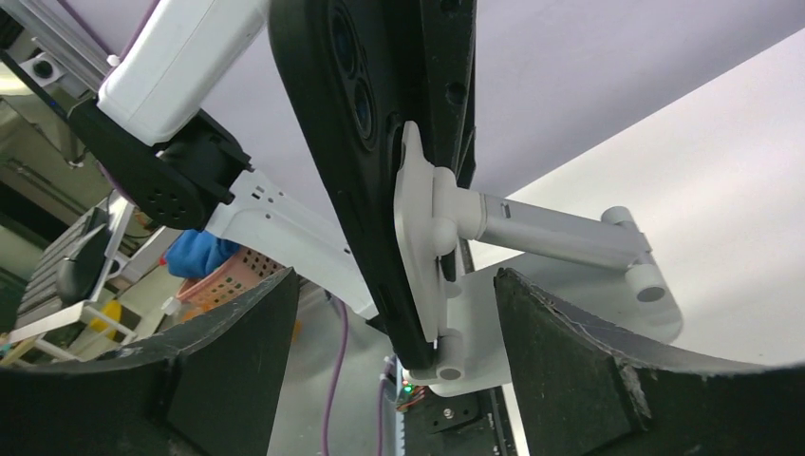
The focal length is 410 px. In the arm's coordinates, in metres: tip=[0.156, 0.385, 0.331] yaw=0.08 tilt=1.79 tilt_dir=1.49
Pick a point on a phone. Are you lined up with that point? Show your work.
Phone: pixel (351, 123)
Where the gripper would land if lowered vertically: (441, 324)
Offset right in the image ≈ 0.025 m, after correcting for the viewing angle (in raw pixels, the point is left of the landing spot)
Offset up in the image ≈ -0.007 m, after correcting for the viewing angle (in raw pixels, the point is above the landing spot)
Image right, in the arm's axes = (cos(yaw), sin(yaw)) = (cos(0.08), sin(0.08)) = (0.997, 0.080)
Image up, in the arm's axes = (-sin(yaw), cos(yaw)) = (-0.080, 0.997)
Move = offset right × image right + offset up × image up = 0.025 × (0.997, 0.080) + (-0.007) × (-0.080, 0.997) = (0.025, -0.005) m
New position = tip + move = (0.156, 0.385) + (0.025, -0.005) = (0.181, 0.380) m
Length of the move = √(0.025² + (-0.005)²) = 0.025 m
Lined up (within 0.02 m)? 0.025 ≥ 0.02, so no
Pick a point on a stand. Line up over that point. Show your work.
Stand: pixel (541, 232)
Where the gripper would land if lowered vertically: (441, 324)
Offset right in the image ≈ 0.050 m
Offset up in the image ≈ 0.011 m
Image right, in the arm's axes = (cos(yaw), sin(yaw)) = (cos(0.08), sin(0.08)) = (0.997, 0.080)
Image up, in the arm's axes = (-sin(yaw), cos(yaw)) = (-0.080, 0.997)
Move = offset right × image right + offset up × image up = 0.050 × (0.997, 0.080) + 0.011 × (-0.080, 0.997) = (0.049, 0.015) m
New position = tip + move = (0.156, 0.385) + (0.049, 0.015) = (0.205, 0.400) m
Length of the move = √(0.049² + 0.015²) = 0.051 m
Lined up to begin with (within 0.02 m)? 0.051 ≥ 0.02, so no
